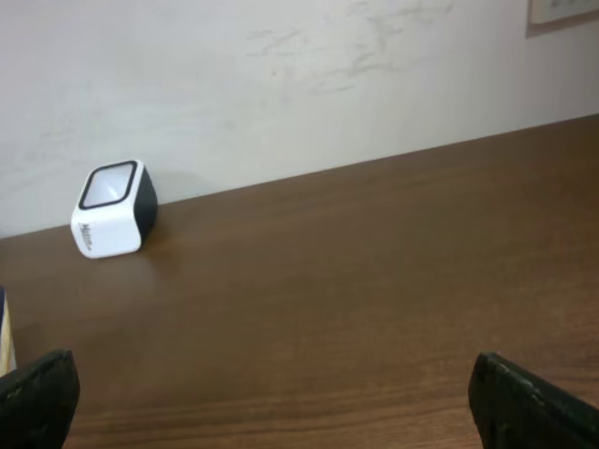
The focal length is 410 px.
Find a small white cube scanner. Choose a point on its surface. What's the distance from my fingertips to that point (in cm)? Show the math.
Where the fingertips would meet: at (271, 371), depth ~ 9.5 cm
Small white cube scanner: at (114, 217), depth ~ 51.0 cm
Ahead = object depth - fingertip depth = 51.0 - 9.5 = 41.5 cm
Right of the fingertips ~ -19.9 cm
Down from the fingertips ~ -4.2 cm
Straight-line distance = sqrt(ahead**2 + right**2 + down**2) = sqrt(41.5**2 + (-19.9)**2 + (-4.2)**2) = 46.2 cm
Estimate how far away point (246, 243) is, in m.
0.484
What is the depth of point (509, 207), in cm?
42.2
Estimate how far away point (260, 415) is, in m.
0.280
